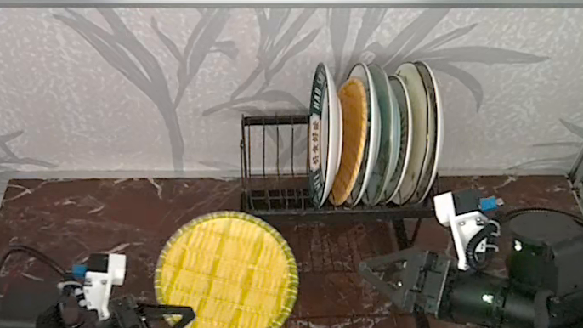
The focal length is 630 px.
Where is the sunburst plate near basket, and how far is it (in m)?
(410, 70), 0.848 m
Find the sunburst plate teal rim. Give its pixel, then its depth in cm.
(427, 78), 81.1 cm
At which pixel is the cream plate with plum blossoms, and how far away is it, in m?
(427, 111), 0.792 m
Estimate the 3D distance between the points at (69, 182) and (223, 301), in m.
0.604
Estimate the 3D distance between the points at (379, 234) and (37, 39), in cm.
69.0
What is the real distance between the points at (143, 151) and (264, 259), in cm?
54.0
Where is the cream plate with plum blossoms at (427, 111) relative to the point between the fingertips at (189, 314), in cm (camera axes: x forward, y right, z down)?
1.4, 30.0, -25.6
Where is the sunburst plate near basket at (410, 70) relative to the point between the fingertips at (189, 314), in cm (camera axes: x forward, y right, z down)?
6.9, 29.2, -32.2
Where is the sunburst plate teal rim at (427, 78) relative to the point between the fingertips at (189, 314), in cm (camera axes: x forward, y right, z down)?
3.2, 30.6, -30.2
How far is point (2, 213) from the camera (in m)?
1.195
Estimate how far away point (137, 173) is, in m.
1.276
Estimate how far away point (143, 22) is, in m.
1.035
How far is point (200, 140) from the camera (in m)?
1.238
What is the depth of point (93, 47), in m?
1.067
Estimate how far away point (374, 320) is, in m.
1.041
